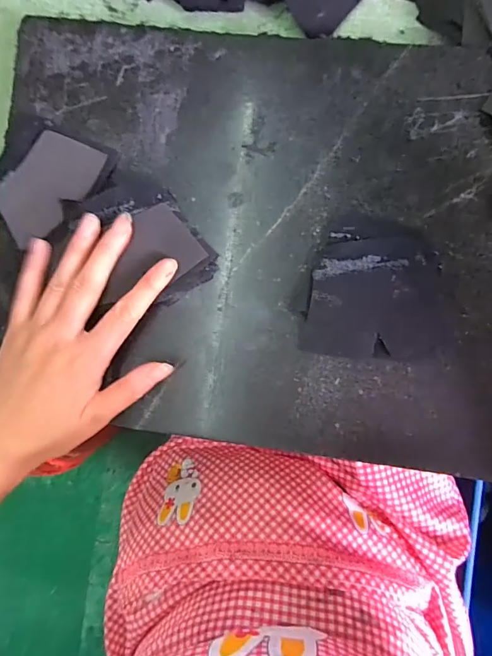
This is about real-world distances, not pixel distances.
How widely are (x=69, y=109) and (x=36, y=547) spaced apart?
1224 millimetres

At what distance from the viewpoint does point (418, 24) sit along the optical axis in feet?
1.033

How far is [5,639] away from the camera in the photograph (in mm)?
1137

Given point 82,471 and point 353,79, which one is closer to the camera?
point 353,79

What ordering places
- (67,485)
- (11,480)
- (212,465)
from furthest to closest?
(67,485), (212,465), (11,480)

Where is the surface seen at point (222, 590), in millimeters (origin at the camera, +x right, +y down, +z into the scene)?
(-19, 208, 325)

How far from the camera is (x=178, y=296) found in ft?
0.975

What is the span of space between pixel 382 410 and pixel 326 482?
0.401ft

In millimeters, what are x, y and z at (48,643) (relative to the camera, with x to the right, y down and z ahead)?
(-550, 880, 1143)

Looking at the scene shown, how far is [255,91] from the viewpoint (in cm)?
29.7

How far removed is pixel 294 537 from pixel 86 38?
1.386 ft

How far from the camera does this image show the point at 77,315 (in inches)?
10.88

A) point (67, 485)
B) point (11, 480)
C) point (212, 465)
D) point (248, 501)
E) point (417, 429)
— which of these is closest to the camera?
point (11, 480)

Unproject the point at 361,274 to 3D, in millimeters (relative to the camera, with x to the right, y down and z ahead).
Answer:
(80, -37, 284)

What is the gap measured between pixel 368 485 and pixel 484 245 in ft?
0.749

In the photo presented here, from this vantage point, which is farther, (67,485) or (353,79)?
(67,485)

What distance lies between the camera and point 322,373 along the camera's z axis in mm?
293

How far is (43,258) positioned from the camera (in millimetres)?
293

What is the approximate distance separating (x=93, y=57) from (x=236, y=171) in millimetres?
140

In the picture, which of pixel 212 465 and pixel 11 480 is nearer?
pixel 11 480

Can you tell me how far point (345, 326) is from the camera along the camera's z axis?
28.5 centimetres

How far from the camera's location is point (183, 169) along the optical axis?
0.300 m

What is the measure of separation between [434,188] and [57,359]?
282 millimetres
